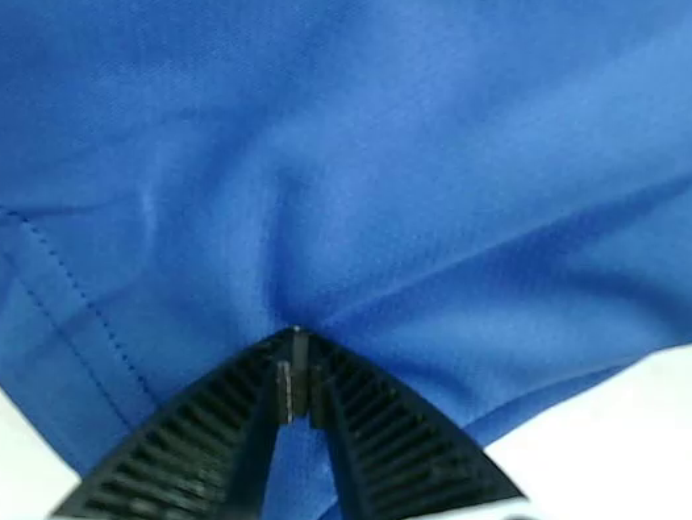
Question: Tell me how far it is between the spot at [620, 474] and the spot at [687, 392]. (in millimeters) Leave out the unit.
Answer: 23

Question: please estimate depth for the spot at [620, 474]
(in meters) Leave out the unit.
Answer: 0.132

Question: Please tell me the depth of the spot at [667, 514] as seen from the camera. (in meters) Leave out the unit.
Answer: 0.135

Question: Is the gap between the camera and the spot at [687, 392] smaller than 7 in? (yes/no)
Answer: yes

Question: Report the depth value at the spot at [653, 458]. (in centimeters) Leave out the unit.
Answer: 13.0

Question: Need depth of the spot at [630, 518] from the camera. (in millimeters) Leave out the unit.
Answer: 136

